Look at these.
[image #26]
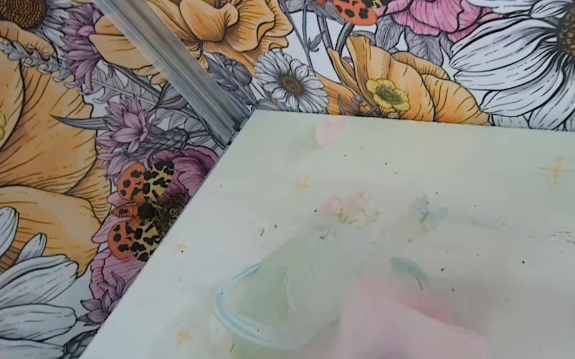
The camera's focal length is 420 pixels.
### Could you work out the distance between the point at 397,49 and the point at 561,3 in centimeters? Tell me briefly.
Best guess: 18.7 centimetres.

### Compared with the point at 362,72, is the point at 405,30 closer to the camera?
Yes.

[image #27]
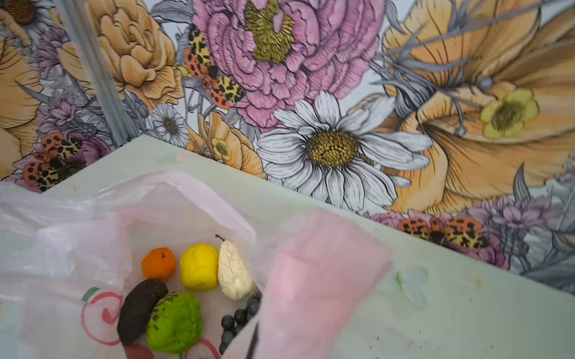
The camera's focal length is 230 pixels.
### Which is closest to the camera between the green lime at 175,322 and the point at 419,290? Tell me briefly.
The nearer one is the green lime at 175,322.

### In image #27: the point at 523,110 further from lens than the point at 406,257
No.

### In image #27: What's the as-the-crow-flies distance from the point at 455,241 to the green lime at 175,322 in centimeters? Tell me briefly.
That's roughly 54.8 centimetres.

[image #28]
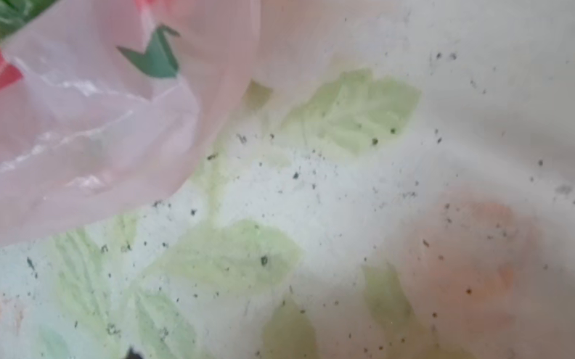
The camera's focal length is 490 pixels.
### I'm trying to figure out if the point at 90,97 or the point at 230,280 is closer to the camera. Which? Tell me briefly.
Should be the point at 90,97.

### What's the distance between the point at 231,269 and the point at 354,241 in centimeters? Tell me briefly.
About 5.2 centimetres, straight-line.

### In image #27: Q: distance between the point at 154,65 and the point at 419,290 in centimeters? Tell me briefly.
approx 69.9 centimetres

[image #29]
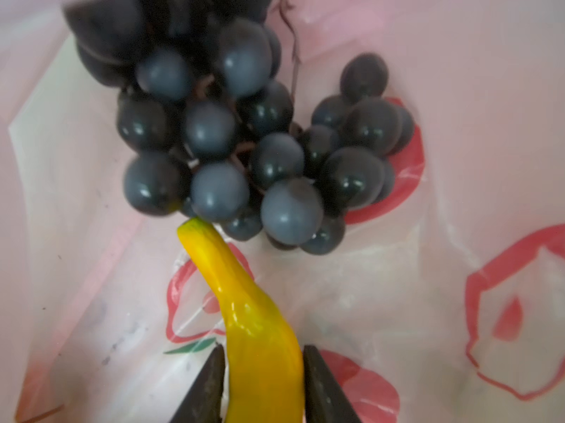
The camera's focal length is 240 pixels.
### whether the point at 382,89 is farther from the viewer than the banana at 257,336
Yes.

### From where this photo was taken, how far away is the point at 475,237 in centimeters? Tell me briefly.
10.2 centimetres from the camera.

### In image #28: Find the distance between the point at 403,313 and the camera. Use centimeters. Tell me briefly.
I'd say 17.5 centimetres.

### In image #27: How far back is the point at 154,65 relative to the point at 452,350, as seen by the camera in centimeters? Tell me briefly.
That's about 18.6 centimetres.

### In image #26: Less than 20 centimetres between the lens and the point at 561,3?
No.

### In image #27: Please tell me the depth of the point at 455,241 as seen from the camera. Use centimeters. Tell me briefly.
Looks like 50.3 centimetres.

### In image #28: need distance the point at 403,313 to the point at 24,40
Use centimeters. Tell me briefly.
roughly 14.0 centimetres

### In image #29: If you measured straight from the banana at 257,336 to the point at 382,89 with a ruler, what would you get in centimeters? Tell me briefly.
My estimate is 9.9 centimetres.

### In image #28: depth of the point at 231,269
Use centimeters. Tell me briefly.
Somewhere near 20.5 centimetres.

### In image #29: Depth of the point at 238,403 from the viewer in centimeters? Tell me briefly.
The depth is 7.2 centimetres.

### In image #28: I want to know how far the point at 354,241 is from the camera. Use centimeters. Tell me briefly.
I'd say 18.0 centimetres.

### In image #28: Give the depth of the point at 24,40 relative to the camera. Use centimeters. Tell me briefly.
Its depth is about 14.2 centimetres.

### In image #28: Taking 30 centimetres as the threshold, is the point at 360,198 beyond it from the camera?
No.

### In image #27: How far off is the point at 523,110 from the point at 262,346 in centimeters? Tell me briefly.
Looks like 46.3 centimetres.

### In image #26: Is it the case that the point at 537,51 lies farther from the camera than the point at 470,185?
No.

